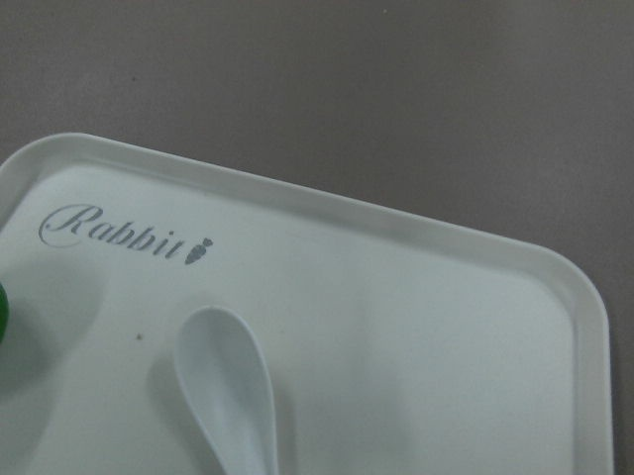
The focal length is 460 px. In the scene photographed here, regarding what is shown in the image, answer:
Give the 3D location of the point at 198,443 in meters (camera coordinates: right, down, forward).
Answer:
(-0.049, 0.084, 0.190)

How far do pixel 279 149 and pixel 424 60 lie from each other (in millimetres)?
120

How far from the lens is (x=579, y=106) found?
11.36 inches

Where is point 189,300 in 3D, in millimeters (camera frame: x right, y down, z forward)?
(-60, 28, 218)

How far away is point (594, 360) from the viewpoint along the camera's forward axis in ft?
0.675

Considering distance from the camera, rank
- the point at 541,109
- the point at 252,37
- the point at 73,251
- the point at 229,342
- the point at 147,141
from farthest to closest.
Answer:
the point at 252,37
the point at 541,109
the point at 147,141
the point at 73,251
the point at 229,342

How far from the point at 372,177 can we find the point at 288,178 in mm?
47

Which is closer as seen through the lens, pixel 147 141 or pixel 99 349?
pixel 99 349

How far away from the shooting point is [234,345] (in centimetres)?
20.5

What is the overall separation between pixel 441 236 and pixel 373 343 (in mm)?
66

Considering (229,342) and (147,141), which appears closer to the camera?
(229,342)

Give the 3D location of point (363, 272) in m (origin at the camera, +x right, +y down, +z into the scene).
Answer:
(0.023, 0.016, 0.228)

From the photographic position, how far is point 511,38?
0.317 meters

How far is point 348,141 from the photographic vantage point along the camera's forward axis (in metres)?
0.269

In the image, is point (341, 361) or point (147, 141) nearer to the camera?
point (341, 361)

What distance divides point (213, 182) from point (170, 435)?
0.410ft

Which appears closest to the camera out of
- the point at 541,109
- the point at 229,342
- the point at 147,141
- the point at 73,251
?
the point at 229,342

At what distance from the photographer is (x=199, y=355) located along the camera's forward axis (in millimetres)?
204

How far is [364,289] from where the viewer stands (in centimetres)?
22.4

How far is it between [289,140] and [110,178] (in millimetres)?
101

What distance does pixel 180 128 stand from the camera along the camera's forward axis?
0.882 feet

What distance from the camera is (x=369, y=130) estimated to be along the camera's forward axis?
0.274 m

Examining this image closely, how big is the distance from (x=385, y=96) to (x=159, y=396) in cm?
21.1
